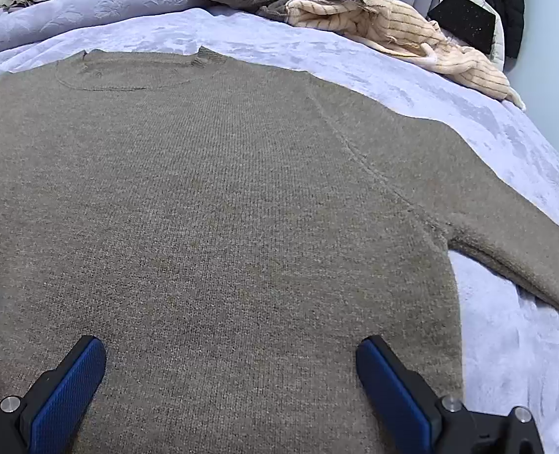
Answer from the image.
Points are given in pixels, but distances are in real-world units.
direct distance the spot at pixel (279,326)–the spot at pixel (368,411): 4.5 centimeters
farther item, the spot at pixel (387,410) vs the spot at pixel (312,57): the spot at pixel (312,57)
sensor-to-spot at pixel (368,411) distance: 8.6 centimeters
the spot at pixel (309,280) z-depth: 11.6 centimeters
lens-to-spot at pixel (229,170) distance: 15.3 centimeters
viewer distance to the spot at pixel (279,326): 10.2 centimeters
camera depth of the spot at pixel (452,144): 21.9 centimeters
